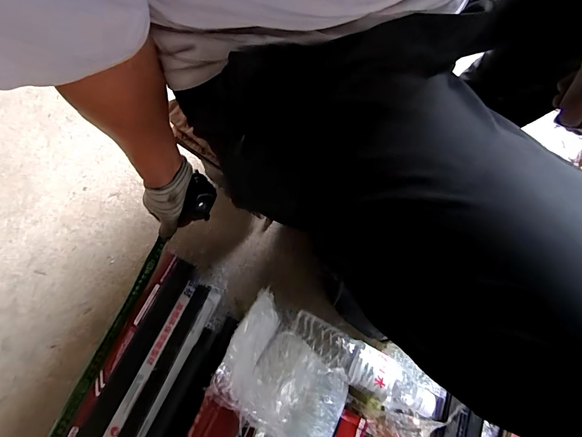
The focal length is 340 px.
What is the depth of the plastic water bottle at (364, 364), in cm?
51.7
